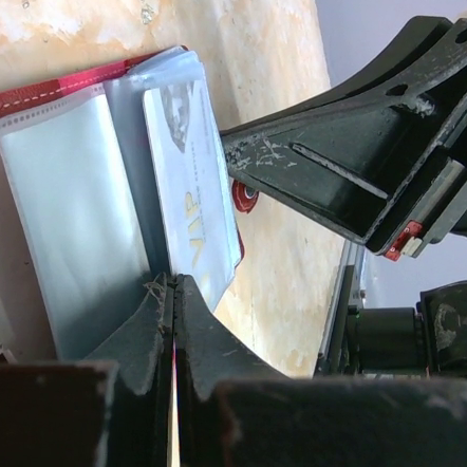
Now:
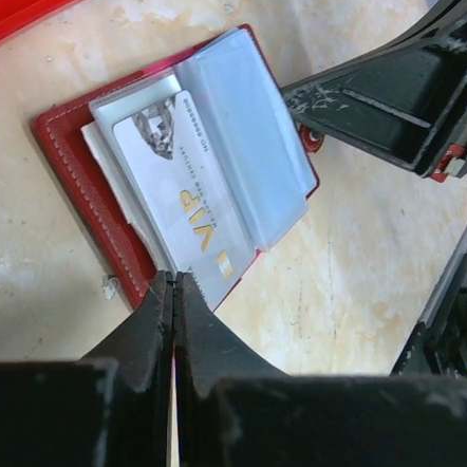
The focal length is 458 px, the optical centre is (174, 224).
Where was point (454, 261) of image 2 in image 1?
[339, 275]
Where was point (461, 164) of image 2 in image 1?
[417, 243]
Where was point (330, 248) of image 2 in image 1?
[253, 312]
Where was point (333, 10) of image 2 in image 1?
[249, 15]
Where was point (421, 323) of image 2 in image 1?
[320, 354]
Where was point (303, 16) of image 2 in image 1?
[223, 24]
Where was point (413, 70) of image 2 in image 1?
[371, 128]
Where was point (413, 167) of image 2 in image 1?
[364, 241]
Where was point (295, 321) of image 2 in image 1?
hidden
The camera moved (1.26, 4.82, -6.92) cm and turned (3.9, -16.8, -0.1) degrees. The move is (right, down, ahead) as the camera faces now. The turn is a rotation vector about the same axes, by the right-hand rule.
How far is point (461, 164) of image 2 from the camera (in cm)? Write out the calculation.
Same point in image 1: (417, 243)
Lens distortion: small
Corrected for the turn = (417, 243) rotated by (-3.9, 16.8, 0.1) degrees = (630, 284)
Shift in x = 630 - 461 = 169 px
Pixels from centre = 630 - 174 = 456 px
Depth = (focal length × move right - pixels from centre × move ahead) / shift = (458 × 1.26 - 456 × (-6.92)) / 169 = (577.08 - (-3155.52)) / 169 = 3732.6 / 169 = 22.1 cm
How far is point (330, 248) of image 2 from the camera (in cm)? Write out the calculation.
Same point in image 1: (253, 312)
Lens distortion: small
Corrected for the turn = (253, 312) rotated by (-3.9, 16.8, 0.1) degrees = (406, 356)
Shift in y = 356 - 248 = 108 px
Pixels from centre = 356 - 224 = 132 px
Depth = (focal length × move down - pixels from centre × move ahead) / shift = (458 × 4.82 - 132 × (-6.92)) / 108 = (2207.56 - (-913.44)) / 108 = 3121 / 108 = 28.9 cm
